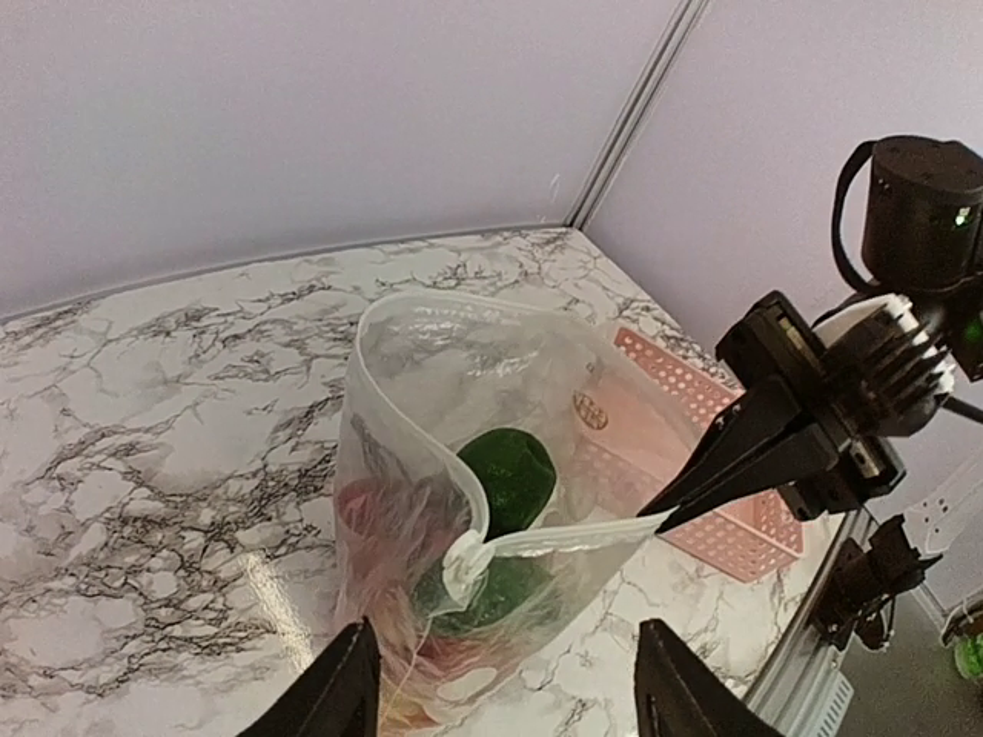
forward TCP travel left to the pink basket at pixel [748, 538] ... 11.3in
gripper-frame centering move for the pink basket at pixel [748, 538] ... right 9.6in, then down 9.7in
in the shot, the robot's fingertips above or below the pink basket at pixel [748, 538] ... below
